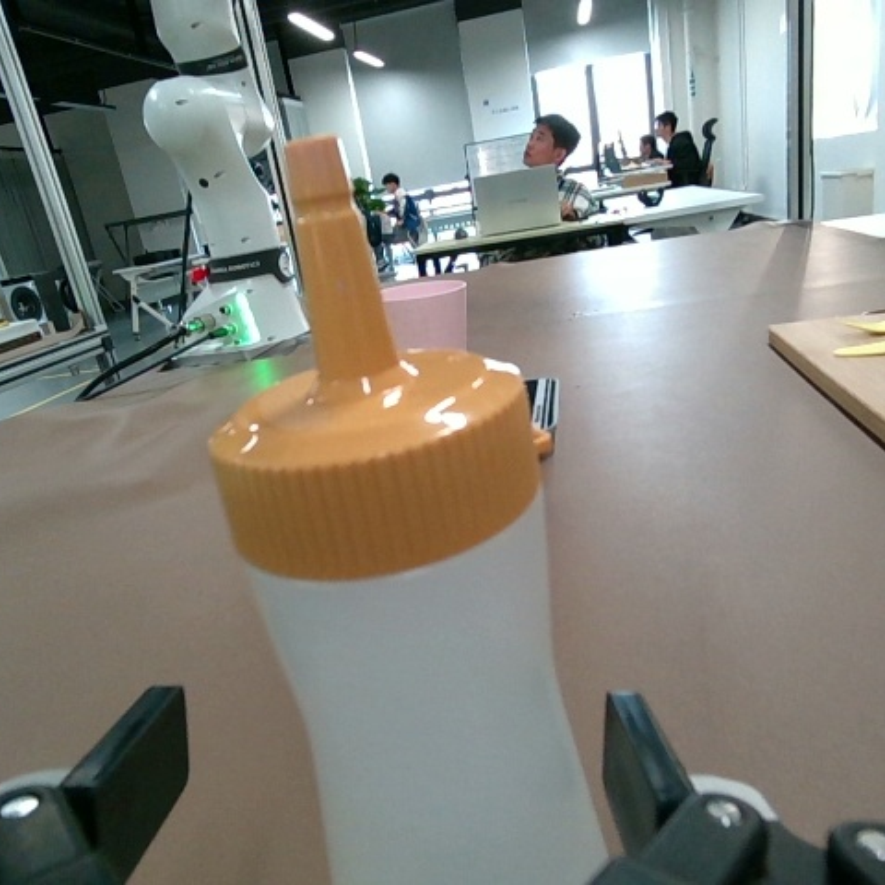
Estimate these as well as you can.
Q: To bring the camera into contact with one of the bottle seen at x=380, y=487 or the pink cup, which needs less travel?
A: The bottle.
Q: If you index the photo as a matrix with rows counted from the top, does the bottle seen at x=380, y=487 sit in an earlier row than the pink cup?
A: No.
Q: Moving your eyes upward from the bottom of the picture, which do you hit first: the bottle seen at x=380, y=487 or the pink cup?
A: The bottle.
